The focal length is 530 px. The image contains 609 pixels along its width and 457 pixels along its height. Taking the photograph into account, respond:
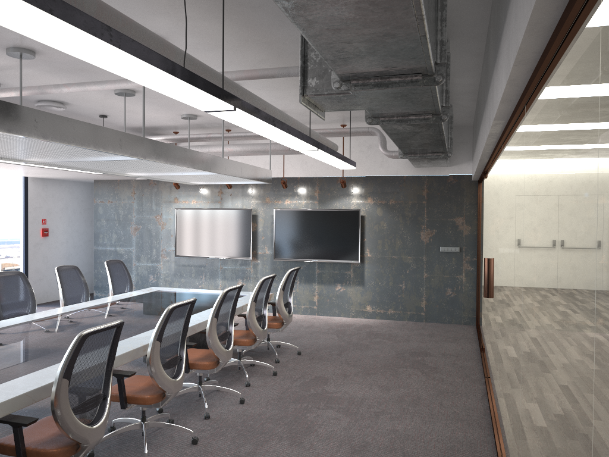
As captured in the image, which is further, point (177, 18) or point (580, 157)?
point (177, 18)

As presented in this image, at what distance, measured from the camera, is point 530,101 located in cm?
262

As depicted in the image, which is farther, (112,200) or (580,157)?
(112,200)

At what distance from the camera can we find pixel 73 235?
11634mm

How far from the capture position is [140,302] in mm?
6402

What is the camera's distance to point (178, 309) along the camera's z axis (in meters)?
4.08

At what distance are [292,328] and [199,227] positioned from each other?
2.96 m

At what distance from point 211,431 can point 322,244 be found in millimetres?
5379

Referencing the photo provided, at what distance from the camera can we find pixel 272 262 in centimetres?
989

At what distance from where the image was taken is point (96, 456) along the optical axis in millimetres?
3939

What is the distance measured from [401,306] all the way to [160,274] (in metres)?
4.79

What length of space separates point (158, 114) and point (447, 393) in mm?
5697

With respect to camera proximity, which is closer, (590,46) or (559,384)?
(590,46)

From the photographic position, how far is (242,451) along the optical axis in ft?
13.3

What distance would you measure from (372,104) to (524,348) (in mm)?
2189

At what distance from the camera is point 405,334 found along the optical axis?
8145mm

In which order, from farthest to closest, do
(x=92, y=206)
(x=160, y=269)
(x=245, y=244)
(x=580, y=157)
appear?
1. (x=92, y=206)
2. (x=160, y=269)
3. (x=245, y=244)
4. (x=580, y=157)

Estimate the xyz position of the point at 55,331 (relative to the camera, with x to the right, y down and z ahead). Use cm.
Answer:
(-225, 93, 475)

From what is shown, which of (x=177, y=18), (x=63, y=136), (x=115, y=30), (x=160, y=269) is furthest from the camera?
(x=160, y=269)

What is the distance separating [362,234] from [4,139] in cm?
659

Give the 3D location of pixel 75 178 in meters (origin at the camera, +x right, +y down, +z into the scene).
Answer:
(-4.63, -1.00, 10.66)

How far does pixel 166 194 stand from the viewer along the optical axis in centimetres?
1049

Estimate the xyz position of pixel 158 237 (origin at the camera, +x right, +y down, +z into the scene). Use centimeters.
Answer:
(-292, 17, 1056)
